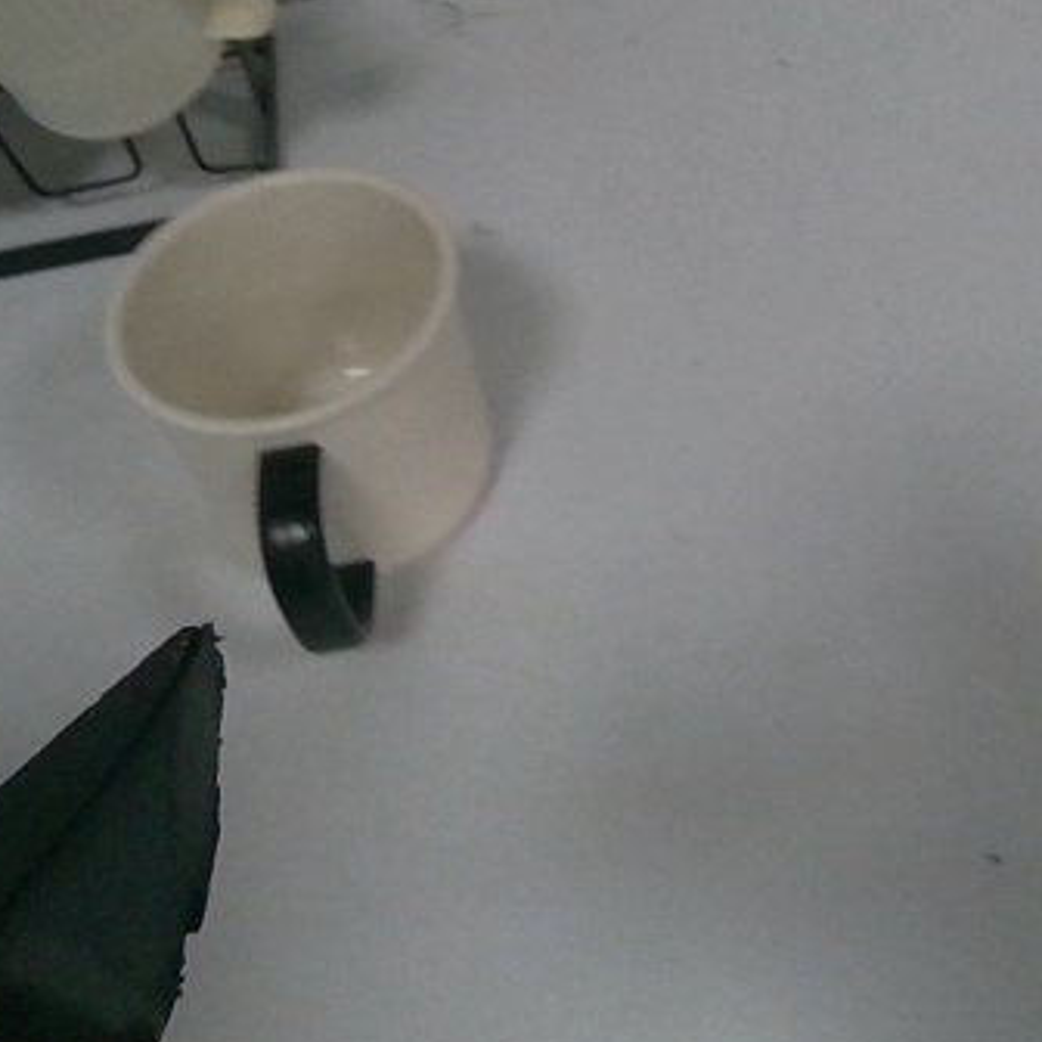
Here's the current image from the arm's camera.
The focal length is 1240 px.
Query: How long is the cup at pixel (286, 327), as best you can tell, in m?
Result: 0.12
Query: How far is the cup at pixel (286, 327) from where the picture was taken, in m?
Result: 0.40
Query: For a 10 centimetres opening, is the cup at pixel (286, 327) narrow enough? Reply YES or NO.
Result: YES.
